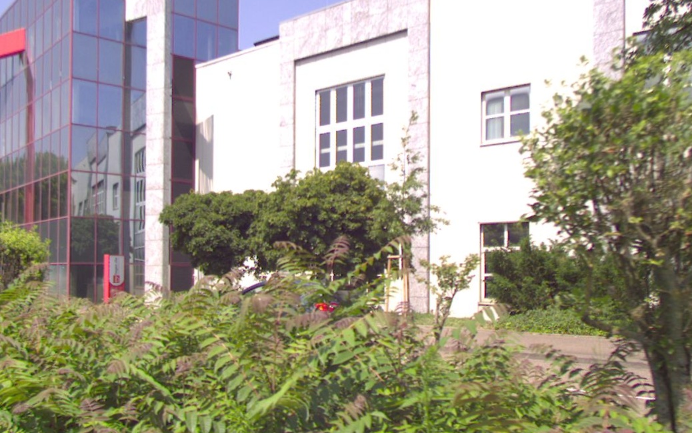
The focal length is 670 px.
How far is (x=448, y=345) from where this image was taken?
14.2 metres

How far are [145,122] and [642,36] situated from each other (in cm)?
3338

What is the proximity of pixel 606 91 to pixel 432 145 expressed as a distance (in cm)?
2485

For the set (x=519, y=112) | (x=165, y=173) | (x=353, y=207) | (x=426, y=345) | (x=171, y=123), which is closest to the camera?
(x=426, y=345)

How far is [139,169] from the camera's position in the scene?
34838mm

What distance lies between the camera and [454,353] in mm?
13755

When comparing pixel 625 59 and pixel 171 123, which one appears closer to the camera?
pixel 625 59

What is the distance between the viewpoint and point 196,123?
37256 millimetres

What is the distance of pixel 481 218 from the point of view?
26.1 meters

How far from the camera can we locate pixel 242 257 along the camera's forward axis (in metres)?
26.0

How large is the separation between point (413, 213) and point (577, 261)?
211 inches

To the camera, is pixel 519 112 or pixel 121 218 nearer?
pixel 519 112

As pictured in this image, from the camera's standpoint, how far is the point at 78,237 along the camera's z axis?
3244 centimetres

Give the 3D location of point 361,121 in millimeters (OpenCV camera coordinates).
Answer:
(622, -4098, 30210)

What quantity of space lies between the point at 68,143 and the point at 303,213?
16.9 meters

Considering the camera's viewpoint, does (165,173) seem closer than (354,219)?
No

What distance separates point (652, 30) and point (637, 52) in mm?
103

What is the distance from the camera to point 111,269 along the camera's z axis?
27471 millimetres

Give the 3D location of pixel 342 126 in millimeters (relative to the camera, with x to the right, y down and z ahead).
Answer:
(-221, -3991, 30884)

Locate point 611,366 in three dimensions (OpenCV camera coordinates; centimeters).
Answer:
(468, 259, 1200)

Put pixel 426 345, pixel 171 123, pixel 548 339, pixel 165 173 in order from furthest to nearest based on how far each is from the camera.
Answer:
pixel 171 123 → pixel 165 173 → pixel 426 345 → pixel 548 339

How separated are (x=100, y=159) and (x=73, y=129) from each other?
1944 millimetres

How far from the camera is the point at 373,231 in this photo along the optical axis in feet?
72.9
